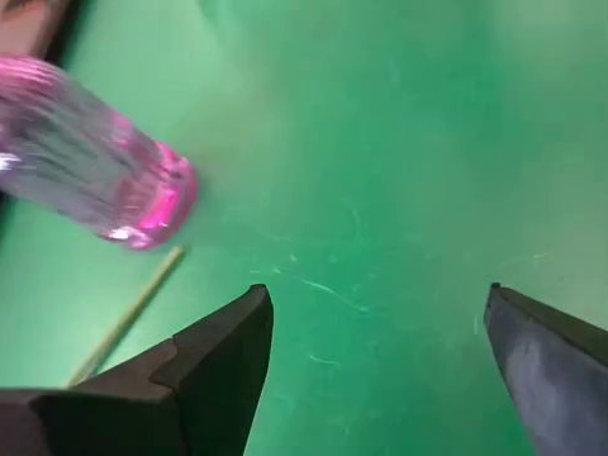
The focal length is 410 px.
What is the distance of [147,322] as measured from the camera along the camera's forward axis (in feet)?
0.737

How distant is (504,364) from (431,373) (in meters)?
0.065

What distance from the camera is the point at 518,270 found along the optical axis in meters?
0.150

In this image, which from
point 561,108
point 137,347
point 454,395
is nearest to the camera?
point 454,395

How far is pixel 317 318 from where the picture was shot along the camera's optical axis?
181mm

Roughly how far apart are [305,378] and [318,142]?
0.119 m

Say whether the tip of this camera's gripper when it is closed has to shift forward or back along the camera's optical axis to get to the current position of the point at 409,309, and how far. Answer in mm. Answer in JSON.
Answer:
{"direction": "forward", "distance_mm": 56}

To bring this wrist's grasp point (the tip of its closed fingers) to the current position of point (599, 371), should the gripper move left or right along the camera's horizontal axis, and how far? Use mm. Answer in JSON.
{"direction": "right", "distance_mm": 26}

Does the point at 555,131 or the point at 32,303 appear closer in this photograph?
the point at 555,131

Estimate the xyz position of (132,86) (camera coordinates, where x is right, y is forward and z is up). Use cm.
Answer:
(-12.9, 32.4, 10.7)

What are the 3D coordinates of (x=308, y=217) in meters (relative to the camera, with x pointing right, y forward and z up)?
(0.003, 0.204, 0.005)

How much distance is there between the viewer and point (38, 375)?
9.67 inches

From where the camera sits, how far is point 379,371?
0.526ft

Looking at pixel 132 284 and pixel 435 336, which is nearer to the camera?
pixel 435 336

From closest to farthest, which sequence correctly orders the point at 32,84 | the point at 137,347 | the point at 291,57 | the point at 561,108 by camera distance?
the point at 561,108 < the point at 32,84 < the point at 137,347 < the point at 291,57

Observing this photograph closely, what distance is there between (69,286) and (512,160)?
0.853ft

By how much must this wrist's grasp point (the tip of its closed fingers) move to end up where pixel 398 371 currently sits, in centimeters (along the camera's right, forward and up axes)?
(1.6, 4.9, -3.6)

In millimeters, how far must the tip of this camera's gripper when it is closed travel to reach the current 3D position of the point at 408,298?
63

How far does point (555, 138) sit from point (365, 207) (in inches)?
3.41

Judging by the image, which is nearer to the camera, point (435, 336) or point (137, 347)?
point (435, 336)

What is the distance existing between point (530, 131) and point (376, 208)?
7.5 centimetres

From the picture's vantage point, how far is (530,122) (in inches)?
6.73

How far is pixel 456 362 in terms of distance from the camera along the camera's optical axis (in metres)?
0.148

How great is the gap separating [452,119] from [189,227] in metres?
0.152

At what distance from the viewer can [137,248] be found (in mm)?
246

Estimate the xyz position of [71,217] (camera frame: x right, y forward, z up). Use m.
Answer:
(-0.115, 0.217, 0.005)

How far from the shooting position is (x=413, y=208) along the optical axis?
0.592 ft
